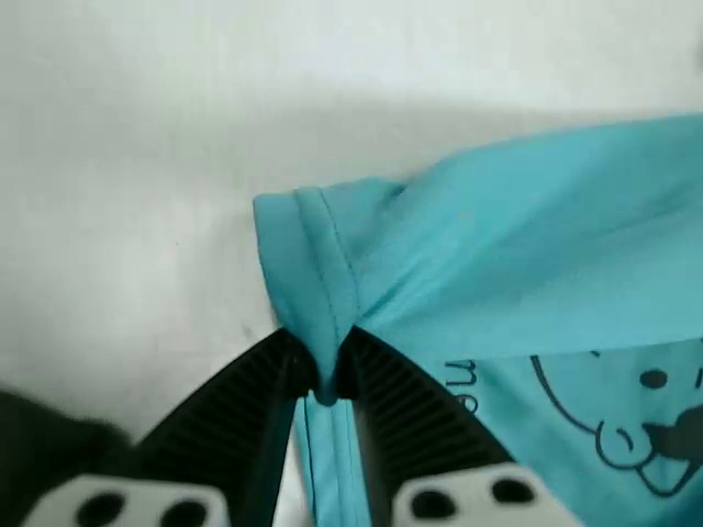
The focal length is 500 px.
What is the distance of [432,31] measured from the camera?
15.8cm

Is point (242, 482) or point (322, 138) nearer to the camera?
point (242, 482)

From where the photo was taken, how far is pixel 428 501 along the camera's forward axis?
0.249ft

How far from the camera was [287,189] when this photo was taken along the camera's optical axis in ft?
0.581

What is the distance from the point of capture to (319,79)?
0.165 m

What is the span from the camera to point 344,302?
13.1cm

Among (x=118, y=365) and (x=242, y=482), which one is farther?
(x=118, y=365)

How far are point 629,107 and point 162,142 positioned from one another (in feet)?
0.510

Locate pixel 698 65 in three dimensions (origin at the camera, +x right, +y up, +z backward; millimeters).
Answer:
(114, 61, -157)

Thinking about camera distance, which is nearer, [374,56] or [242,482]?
[242,482]

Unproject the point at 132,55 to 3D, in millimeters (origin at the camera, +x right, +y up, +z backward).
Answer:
(-67, 65, -162)

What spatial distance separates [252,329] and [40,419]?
0.096 m

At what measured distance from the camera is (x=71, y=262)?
0.187 metres

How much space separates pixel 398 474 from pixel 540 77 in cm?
13.5

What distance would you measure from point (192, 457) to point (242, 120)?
11.7cm

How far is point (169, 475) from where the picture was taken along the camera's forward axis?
80 mm

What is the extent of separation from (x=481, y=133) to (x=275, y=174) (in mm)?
72

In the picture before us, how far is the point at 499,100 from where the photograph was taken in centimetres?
16.4

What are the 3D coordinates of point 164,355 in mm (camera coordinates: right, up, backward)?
(-70, -39, -201)

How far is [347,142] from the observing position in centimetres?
17.1

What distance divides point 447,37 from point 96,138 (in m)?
0.121
